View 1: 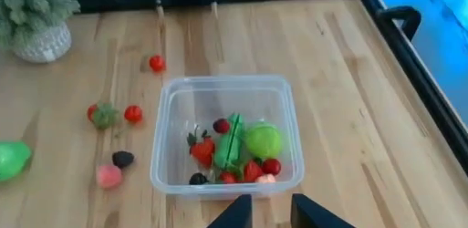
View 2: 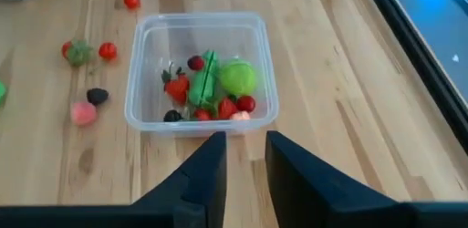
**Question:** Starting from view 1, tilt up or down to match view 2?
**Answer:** Down.

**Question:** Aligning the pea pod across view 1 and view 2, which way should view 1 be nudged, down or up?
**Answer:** Up.

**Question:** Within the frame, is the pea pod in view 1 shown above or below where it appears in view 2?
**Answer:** Below.

